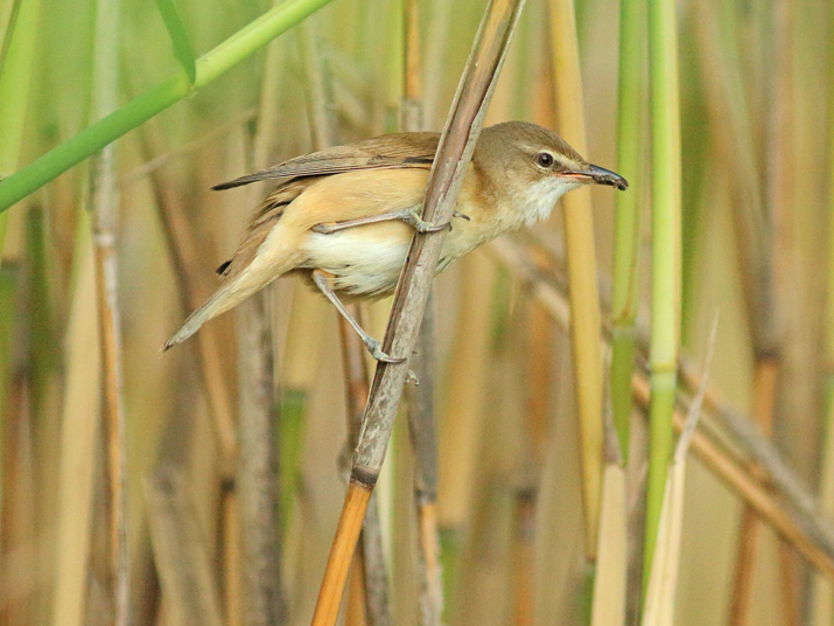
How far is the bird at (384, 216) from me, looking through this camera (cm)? 45.8 cm
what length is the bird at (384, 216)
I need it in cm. 17.5 cm
